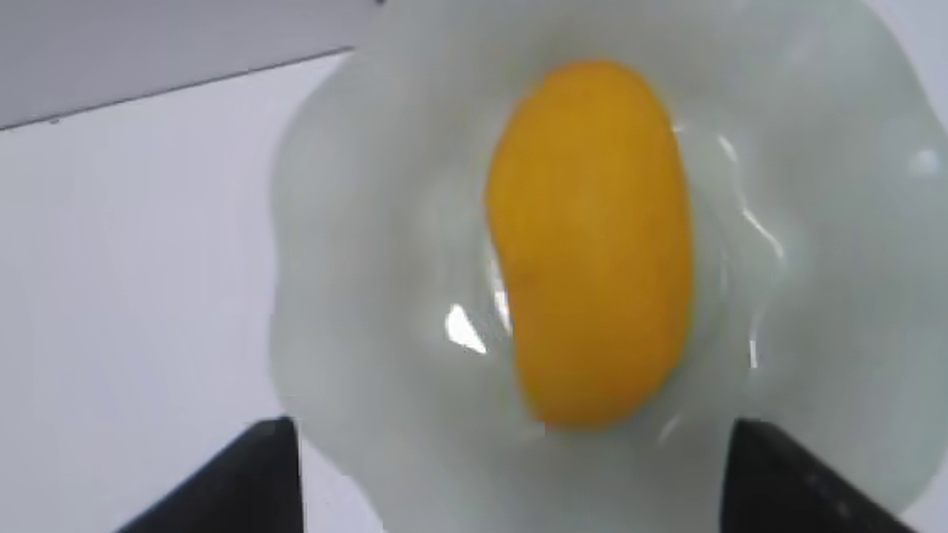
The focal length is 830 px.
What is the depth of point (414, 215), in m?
0.289
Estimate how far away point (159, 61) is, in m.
0.290
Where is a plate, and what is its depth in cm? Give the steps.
Position in the image: (830, 188)
Edge pixels: (326, 452), (915, 75)
Size in pixels = sqrt((915 - 326)**2 + (452 - 75)**2) = 699 px
True size ~ 20.9 cm
Depth = focal length * true size / size in pixels = 830 * 20.9 / 699 = 24.8 cm
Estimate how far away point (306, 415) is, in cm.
24.9
